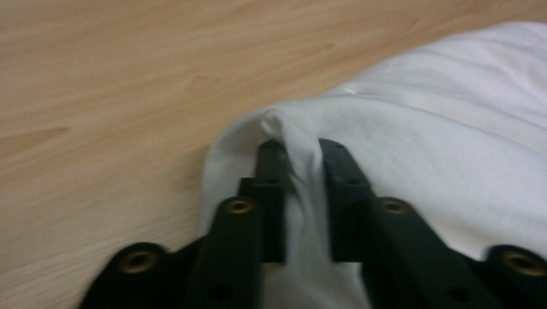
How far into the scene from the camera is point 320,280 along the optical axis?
3.35 inches

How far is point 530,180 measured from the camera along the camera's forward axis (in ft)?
0.44

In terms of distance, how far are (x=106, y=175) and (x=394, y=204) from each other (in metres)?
0.13

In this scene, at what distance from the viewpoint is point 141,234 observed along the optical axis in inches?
4.79

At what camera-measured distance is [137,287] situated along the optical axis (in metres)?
0.05

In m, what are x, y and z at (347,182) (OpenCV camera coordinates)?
(0.020, 0.008, 0.078)

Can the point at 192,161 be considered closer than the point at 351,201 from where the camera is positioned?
No

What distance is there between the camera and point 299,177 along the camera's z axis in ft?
0.30

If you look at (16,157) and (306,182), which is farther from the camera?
(16,157)

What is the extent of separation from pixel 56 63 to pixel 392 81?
0.20 meters

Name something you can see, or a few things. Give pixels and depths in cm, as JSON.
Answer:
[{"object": "corner cloth", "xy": [284, 138], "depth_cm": 9.7}]

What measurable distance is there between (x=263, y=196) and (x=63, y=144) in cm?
11.9

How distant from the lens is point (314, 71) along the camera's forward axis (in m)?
0.19

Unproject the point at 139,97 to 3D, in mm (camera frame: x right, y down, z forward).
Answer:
(-76, -33, 160)

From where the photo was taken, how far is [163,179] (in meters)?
0.14

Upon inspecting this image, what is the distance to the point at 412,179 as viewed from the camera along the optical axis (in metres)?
0.13

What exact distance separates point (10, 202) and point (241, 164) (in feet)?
0.33
